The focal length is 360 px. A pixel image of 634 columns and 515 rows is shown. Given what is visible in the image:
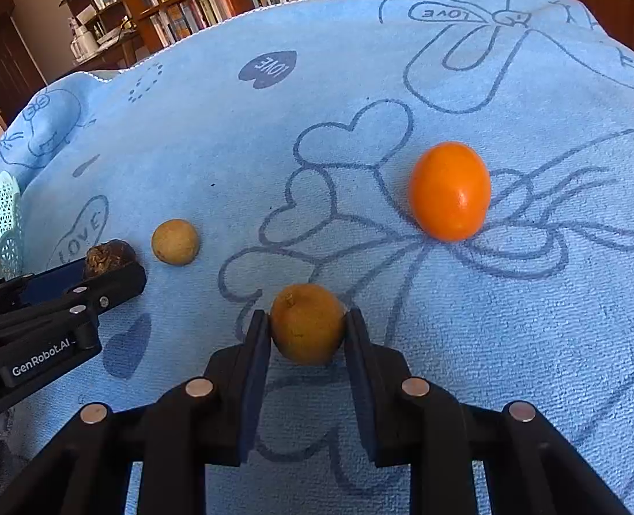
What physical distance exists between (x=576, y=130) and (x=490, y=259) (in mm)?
112

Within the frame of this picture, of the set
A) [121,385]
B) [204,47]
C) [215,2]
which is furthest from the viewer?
[215,2]

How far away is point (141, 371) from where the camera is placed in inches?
5.88

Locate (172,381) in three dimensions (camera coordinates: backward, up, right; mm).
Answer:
(-142, -56, -63)

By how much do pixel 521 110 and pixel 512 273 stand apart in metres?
0.117

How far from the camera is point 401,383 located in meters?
0.081

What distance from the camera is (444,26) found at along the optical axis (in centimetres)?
26.4

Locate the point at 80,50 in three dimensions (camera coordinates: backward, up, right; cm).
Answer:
(-176.1, 142.0, -166.0)

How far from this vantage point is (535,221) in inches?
5.45

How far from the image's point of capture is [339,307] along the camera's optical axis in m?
0.119

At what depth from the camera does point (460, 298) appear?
0.131 meters

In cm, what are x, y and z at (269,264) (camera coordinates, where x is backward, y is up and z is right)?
(-16.7, -0.3, -2.2)

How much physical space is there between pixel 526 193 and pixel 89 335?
19.7cm

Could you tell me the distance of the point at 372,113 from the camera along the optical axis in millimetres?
211

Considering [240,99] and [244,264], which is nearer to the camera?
[244,264]

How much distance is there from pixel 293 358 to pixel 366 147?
129 mm

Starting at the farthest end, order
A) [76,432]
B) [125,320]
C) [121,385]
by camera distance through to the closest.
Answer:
[125,320] > [121,385] > [76,432]

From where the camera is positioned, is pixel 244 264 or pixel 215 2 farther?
pixel 215 2

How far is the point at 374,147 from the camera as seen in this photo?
19.3 centimetres

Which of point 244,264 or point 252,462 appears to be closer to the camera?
point 252,462

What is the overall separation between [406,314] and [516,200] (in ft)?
0.255

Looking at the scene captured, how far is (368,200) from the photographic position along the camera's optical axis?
172 millimetres

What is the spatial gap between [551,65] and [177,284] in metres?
0.292
